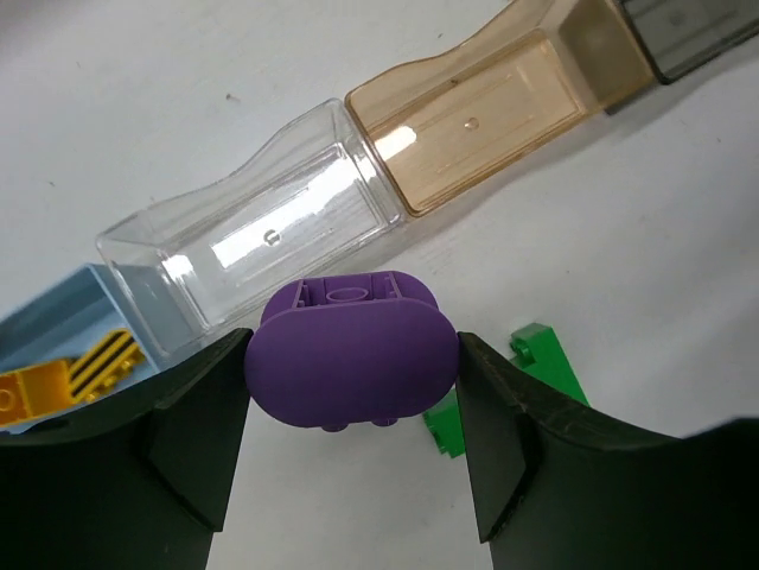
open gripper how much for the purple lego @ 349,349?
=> 6.1 centimeters
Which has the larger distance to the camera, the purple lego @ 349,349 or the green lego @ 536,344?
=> the green lego
